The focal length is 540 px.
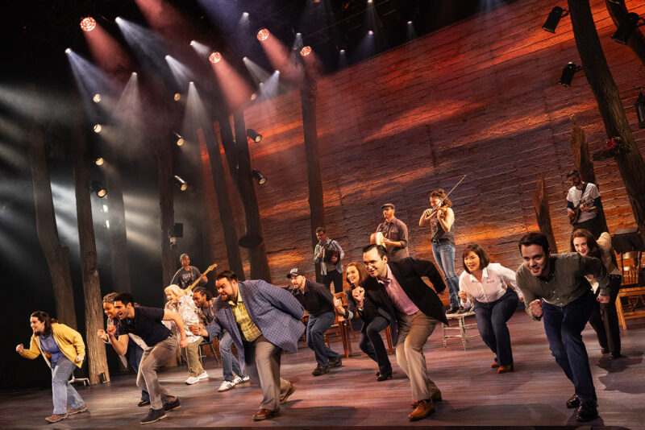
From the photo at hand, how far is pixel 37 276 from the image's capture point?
12.6 m

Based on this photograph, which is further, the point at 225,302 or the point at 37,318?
the point at 37,318

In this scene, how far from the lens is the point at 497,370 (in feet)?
17.1

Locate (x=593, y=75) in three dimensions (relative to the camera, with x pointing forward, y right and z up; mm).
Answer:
(7953, 3982, 2053)

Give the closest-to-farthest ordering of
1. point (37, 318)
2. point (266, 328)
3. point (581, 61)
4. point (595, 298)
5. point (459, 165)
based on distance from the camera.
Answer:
point (595, 298)
point (266, 328)
point (37, 318)
point (581, 61)
point (459, 165)

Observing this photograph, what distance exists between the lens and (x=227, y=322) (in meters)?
5.07

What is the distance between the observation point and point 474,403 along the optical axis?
412 centimetres

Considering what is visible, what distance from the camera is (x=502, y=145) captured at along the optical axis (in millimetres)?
9906

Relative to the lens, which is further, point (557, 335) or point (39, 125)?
point (39, 125)

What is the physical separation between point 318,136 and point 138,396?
21.5 ft

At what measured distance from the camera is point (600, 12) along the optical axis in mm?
9102

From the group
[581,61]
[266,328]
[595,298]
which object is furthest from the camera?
[581,61]

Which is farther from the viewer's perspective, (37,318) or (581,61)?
(581,61)

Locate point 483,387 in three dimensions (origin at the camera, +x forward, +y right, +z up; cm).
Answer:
(457, 136, -146)

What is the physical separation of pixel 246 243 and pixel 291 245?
3.56 ft

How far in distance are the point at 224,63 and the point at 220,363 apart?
6471 millimetres

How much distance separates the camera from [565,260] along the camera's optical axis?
344cm

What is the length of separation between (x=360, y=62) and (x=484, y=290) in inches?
291

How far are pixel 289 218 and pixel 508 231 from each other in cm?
488

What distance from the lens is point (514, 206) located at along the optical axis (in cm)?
980

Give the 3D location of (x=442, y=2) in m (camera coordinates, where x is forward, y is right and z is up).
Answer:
(10.28, 2.27, 4.05)

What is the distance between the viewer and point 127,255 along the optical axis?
12938mm

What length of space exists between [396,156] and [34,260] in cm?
867
